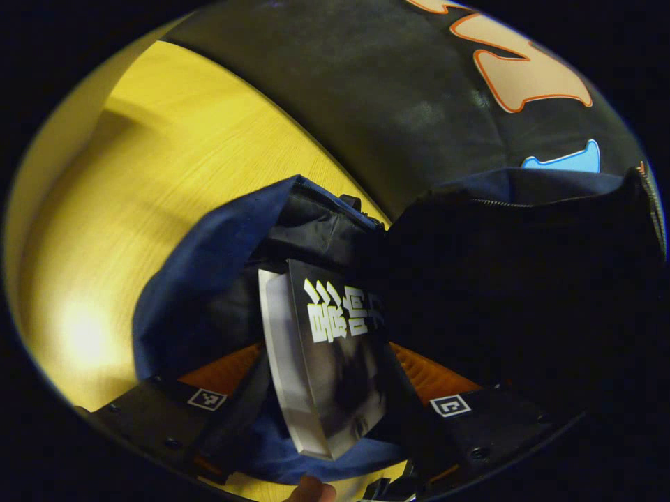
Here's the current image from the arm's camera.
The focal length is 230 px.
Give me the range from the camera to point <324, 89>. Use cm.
25.0 cm.
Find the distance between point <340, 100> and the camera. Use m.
0.266 m.
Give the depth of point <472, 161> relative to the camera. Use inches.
11.3 in.
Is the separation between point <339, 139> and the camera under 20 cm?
No.
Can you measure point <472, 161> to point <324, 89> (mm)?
263 mm.
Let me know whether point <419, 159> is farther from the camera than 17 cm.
Yes.
